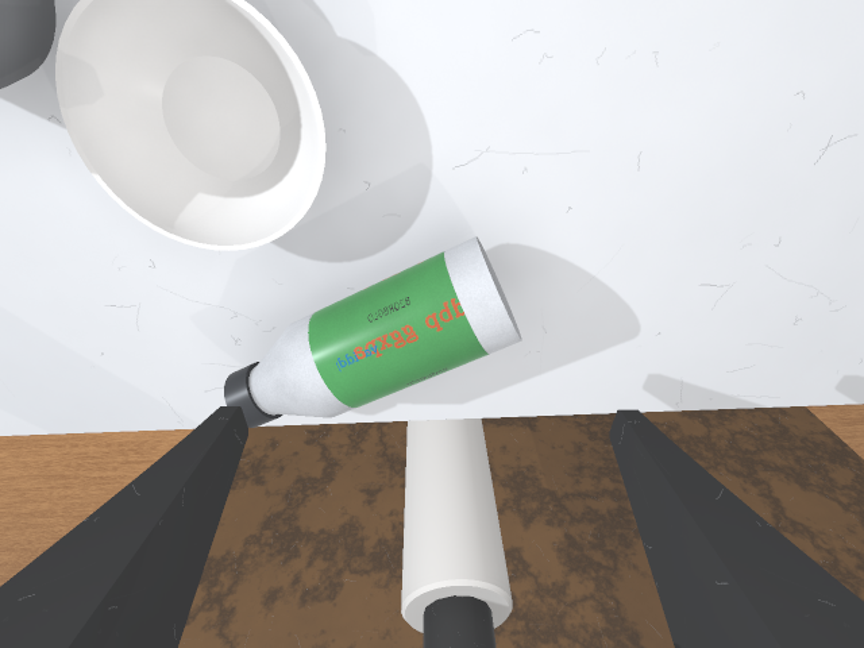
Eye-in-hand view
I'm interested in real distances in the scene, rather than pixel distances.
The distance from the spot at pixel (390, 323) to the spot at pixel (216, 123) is 4.2 inches.
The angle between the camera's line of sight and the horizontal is 58 degrees.
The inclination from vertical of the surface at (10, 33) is 7 degrees.
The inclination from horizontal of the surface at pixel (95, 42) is 55 degrees.
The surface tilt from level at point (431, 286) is 57 degrees.
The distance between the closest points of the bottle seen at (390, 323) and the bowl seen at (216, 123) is 1.5 inches.
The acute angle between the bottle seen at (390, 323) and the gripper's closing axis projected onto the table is 27 degrees.
